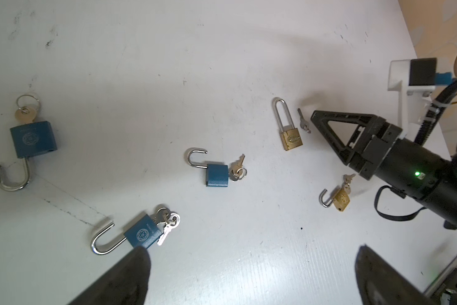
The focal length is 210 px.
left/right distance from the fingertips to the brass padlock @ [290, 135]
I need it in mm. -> 57 millimeters to the right.
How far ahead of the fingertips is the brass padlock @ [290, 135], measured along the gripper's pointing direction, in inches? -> It's 8 inches.
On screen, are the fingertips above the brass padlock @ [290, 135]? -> No.
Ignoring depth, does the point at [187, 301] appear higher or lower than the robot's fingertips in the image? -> The point at [187, 301] is lower in the image.
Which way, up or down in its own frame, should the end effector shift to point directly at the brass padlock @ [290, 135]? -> Shift down.
